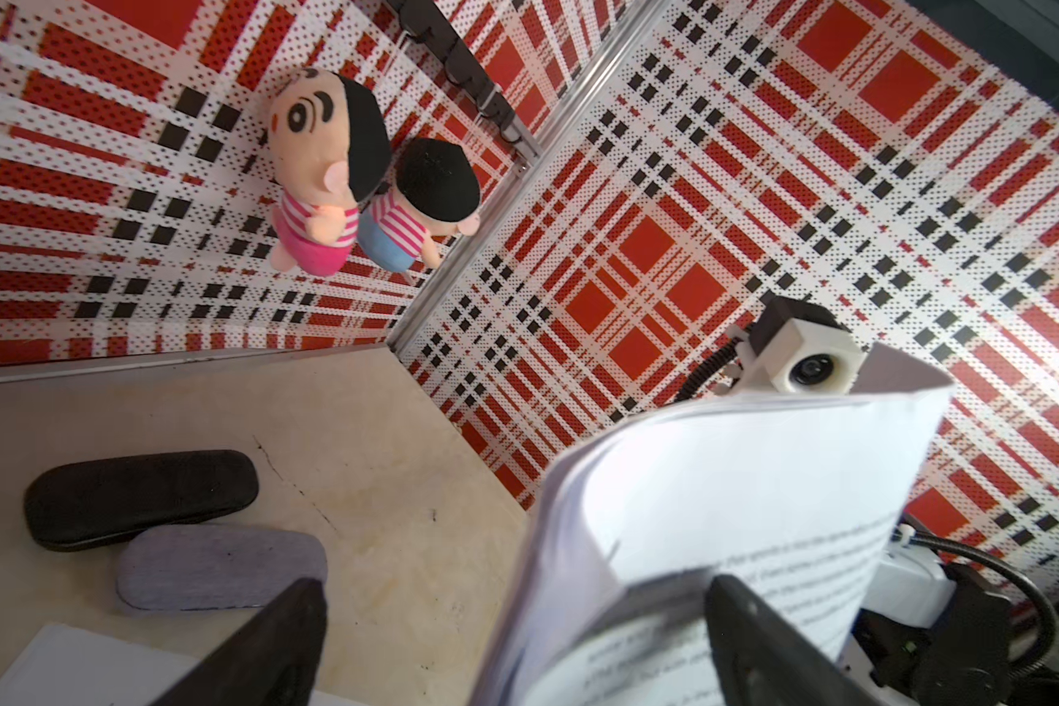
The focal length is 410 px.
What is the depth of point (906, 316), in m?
0.618
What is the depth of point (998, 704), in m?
0.320
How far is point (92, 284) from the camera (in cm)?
40.5
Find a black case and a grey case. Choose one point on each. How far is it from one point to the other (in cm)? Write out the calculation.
Black case: pixel (99, 501), depth ~ 32.0 cm
Grey case: pixel (193, 565), depth ~ 33.1 cm
Offset in the image plane ~ 8.3 cm
Depth offset = 33.1 - 32.0 = 1.1 cm
Straight-line distance = sqrt(offset in the image plane**2 + depth offset**2) = sqrt(8.3**2 + 1.1**2) = 8.4 cm
